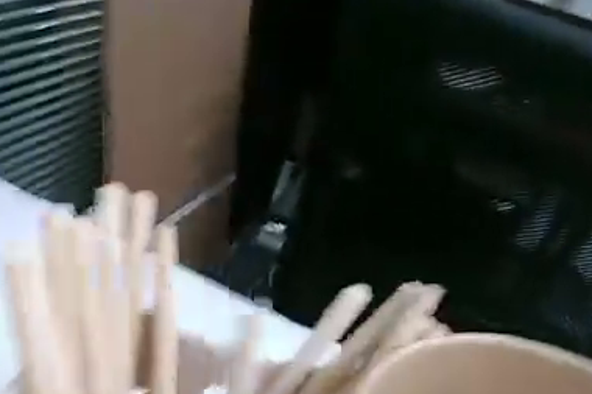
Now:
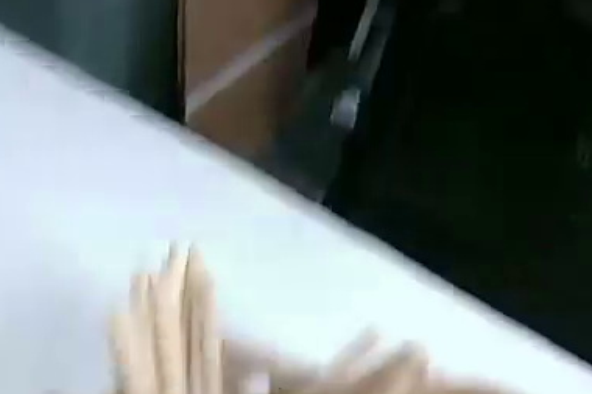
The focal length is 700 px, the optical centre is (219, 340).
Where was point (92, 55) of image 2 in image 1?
hidden
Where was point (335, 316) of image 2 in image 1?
hidden
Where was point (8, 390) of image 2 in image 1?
out of view
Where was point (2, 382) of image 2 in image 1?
out of view
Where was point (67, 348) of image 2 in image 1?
out of view
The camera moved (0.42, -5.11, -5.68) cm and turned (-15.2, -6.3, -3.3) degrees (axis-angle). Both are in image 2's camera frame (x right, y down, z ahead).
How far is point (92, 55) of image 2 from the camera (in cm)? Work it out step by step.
In image 1: hidden, so can't triangulate
Depth ≈ 107.6 cm
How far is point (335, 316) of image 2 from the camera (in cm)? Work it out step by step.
In image 1: hidden, so can't triangulate
Depth ≈ 43.8 cm
